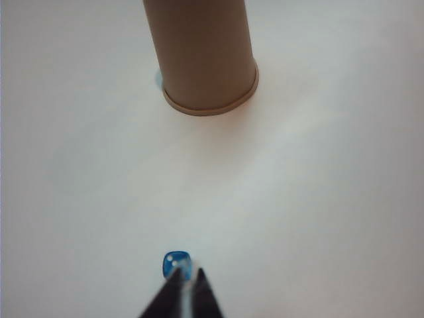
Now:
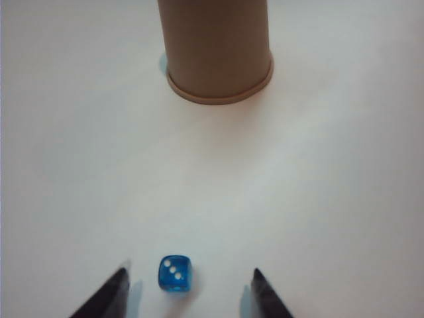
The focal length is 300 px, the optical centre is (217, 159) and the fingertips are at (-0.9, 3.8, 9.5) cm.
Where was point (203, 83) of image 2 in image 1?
[194, 97]
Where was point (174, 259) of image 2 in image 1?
[175, 254]
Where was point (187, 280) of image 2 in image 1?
[186, 271]
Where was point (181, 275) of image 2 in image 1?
[181, 267]
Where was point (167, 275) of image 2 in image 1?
[170, 268]
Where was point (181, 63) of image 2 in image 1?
[174, 78]
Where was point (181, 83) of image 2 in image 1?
[176, 97]
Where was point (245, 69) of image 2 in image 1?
[232, 83]
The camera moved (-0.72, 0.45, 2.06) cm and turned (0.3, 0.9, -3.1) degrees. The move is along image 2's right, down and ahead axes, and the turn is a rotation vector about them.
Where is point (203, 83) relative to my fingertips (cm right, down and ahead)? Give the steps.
Match in image 1: (194, 97)
Lens distortion: small
Corrected for the turn = (194, 97) rotated by (-0.3, -0.9, 3.1) degrees = (193, 97)
Shift in y = 97 - 83 = 14 px
Pixels from centre = 97 - 159 = -62 px
Depth = (focal length × move down - pixels from centre × move ahead) / shift = (300 × 0.45 - (-62) × 2.06) / 14 = (135 - (-127.72)) / 14 = 262.72 / 14 = 18.8 cm
Right of the camera = (x - centre x) × depth / focal length = (203 - 217) × 18.8 / 300 = -0.9 cm
Down from the camera = (y - centre y) × depth / focal length = (83 - 159) × 18.8 / 300 = -4.8 cm
Offset = (right, down, depth) - fingertips = (-0.9, -4.8, 18.8) - (-0.9, 3.8, 9.5) = (0.0, -8.6, 9.3) cm
Would closing now pinch that exact spot? no
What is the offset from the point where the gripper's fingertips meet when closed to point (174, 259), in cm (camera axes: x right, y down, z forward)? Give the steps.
Match in image 1: (175, 254)
Lens distortion: small
Corrected for the turn = (175, 254) rotated by (-0.3, -0.9, 3.1) degrees = (165, 253)
Shift in x = 165 - 174 = -9 px, too small to triangulate
Depth ≈ 12.0 cm
Right of the camera = (x - centre x) × depth / focal length = (174 - 217) × 12.0 / 300 = -1.7 cm
Down from the camera = (y - centre y) × depth / focal length = (259 - 159) × 12.0 / 300 = 4.0 cm
Offset = (right, down, depth) - fingertips = (-1.7, 4.0, 12.0) - (-0.9, 3.8, 9.5) = (-0.8, 0.2, 2.5) cm
Would closing now pinch that exact spot? no
